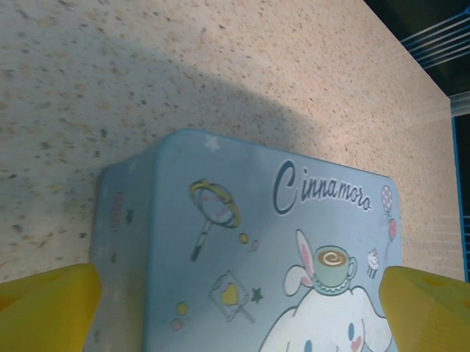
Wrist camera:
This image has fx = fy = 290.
In the end effector frame, the vertical misalignment between the approach axis and the tin located at <250, 242> is 0.5cm up.
The side-to-side move that centers the gripper on the tin located at <250, 242> is 0.4cm right.
In the pointing direction, the distance still to close between the jaws and the tin located at <250, 242> is 1.3cm.
